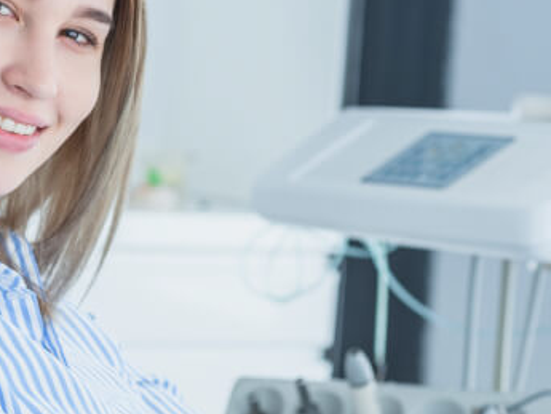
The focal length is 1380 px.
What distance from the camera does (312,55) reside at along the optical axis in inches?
141

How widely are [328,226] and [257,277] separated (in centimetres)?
146

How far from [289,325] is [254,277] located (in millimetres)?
166

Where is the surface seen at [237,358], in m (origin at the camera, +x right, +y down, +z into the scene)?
(-0.09, 0.36, 3.27)

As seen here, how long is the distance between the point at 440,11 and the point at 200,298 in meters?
0.93

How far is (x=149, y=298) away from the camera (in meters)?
3.05

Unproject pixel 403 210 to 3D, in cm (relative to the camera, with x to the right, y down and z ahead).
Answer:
(16, 0, 174)

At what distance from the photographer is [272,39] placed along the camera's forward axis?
3.64 meters

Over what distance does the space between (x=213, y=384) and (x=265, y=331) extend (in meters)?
0.19

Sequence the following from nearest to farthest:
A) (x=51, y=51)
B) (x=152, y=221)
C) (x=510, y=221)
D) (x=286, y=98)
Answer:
(x=51, y=51) → (x=510, y=221) → (x=152, y=221) → (x=286, y=98)

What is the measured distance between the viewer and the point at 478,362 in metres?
3.50

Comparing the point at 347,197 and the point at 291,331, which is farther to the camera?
the point at 291,331

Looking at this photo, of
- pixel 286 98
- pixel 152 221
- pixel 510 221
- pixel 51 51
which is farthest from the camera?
pixel 286 98

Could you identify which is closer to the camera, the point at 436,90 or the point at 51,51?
the point at 51,51

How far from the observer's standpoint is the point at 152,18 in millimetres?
3671

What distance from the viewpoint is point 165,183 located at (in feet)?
11.5

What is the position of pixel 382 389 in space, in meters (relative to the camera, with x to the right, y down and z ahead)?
(0.14, 0.24, 1.85)

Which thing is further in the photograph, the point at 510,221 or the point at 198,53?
the point at 198,53

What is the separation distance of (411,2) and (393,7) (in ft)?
0.14

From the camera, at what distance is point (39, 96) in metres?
1.12

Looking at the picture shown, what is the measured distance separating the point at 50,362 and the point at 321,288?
2.39 metres

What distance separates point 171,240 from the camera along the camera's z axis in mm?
3097

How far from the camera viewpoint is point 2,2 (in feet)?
3.61
